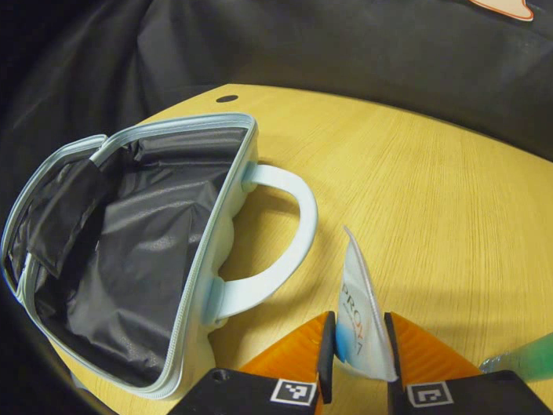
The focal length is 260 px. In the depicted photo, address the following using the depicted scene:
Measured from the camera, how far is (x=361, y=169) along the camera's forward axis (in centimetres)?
30.3

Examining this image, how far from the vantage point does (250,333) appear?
0.167m

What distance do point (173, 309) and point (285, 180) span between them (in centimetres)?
15.3

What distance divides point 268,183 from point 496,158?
396 millimetres

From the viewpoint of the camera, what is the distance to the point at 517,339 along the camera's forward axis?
0.350 ft

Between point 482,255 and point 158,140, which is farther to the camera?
point 158,140

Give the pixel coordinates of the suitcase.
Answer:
[121,242]

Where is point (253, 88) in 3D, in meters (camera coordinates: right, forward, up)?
(-0.091, 0.639, 0.372)

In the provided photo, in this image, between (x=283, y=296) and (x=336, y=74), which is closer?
(x=283, y=296)

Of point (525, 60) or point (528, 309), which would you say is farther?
point (525, 60)

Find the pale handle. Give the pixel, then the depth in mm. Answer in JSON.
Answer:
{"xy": [278, 234], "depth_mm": 232}

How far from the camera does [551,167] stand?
0.905 ft

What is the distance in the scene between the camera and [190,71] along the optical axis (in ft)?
2.390

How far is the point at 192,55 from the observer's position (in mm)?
670

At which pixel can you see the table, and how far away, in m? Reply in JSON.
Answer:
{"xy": [474, 196], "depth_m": 0.242}

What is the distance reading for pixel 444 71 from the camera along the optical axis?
0.335 metres

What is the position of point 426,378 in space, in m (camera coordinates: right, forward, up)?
(0.046, 0.058, -0.071)

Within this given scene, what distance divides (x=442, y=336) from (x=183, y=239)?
242 mm

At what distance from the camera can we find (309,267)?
0.206 metres

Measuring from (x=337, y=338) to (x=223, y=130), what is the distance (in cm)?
26.8
